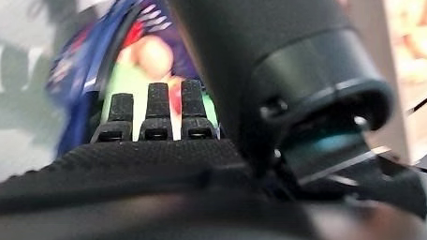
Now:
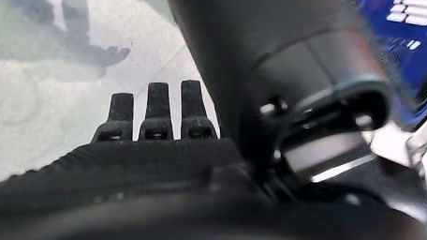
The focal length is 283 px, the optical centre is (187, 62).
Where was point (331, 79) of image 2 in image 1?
on the gripper
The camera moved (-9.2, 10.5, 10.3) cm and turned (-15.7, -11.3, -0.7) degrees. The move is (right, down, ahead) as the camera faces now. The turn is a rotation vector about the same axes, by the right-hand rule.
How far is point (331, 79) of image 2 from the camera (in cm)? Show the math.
In image 1: it moves with the camera, so can't triangulate
Estimated depth ~ 5.0 cm
